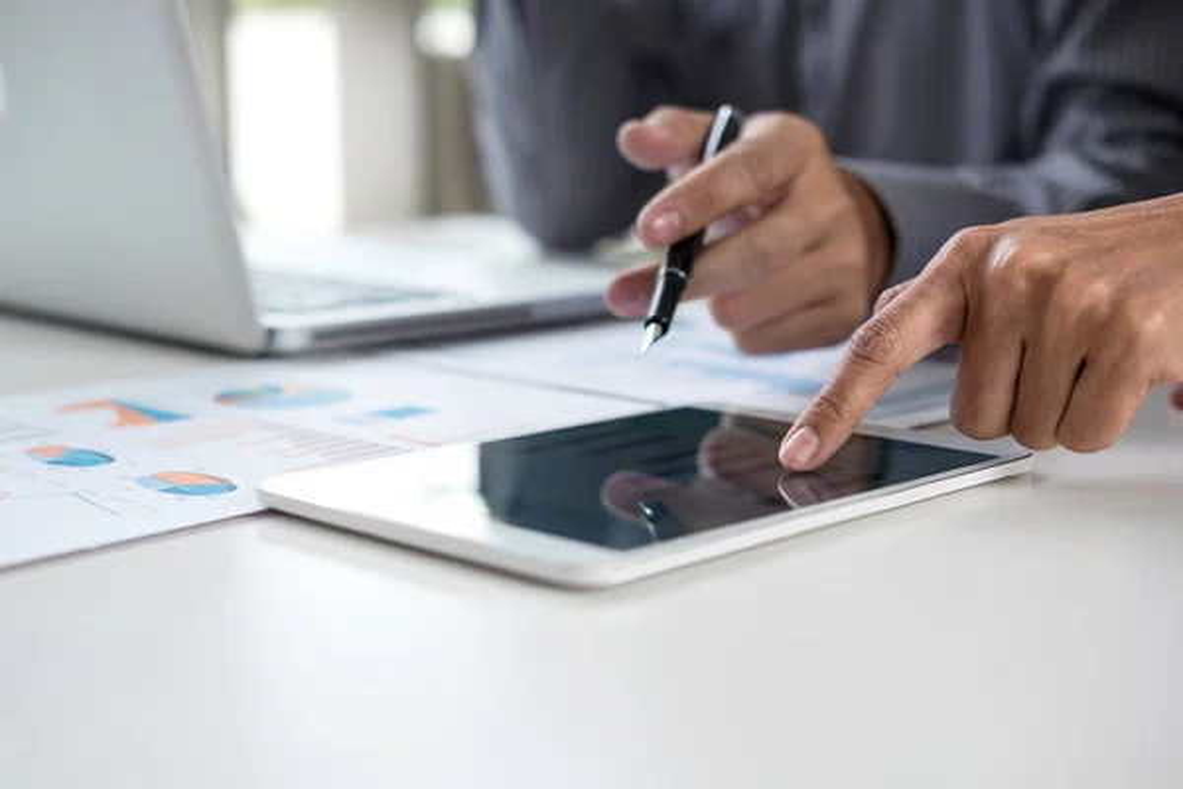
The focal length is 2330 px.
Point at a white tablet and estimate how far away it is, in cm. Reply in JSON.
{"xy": [627, 492], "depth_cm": 81.4}
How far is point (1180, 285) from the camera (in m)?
0.89
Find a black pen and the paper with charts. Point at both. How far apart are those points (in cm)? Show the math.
Black pen: at (689, 245), depth ≈ 105.6 cm
Paper with charts: at (693, 371), depth ≈ 107.5 cm
Difference in the image plane ≈ 5.7 cm
Depth difference = 107.5 - 105.6 = 1.9 cm
Distance = √(difference in the image plane² + depth difference²) = √(5.7² + 1.9²) = 6.0 cm
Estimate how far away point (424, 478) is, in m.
0.83
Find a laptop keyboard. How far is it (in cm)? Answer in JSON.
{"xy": [324, 294], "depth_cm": 120.9}
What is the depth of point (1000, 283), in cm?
88.0
